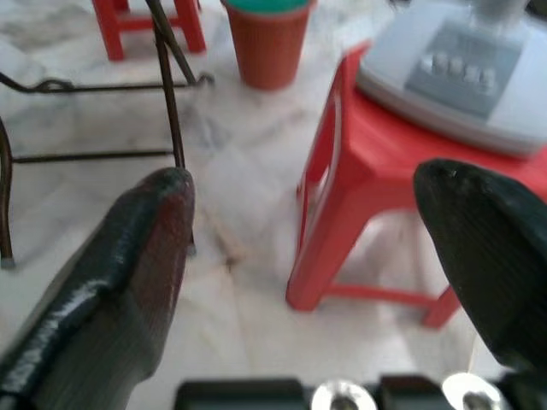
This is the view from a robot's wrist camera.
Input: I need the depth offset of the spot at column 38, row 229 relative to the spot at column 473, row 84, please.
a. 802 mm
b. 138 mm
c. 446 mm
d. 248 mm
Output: c
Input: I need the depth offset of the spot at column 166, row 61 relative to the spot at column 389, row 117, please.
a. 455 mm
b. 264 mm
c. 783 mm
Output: b
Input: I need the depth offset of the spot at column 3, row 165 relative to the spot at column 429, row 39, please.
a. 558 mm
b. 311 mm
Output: b
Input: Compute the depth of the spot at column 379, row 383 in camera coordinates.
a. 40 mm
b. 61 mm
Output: b
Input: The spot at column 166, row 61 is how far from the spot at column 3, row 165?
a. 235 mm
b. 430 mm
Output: b
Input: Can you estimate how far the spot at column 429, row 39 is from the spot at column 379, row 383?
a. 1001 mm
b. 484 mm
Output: b
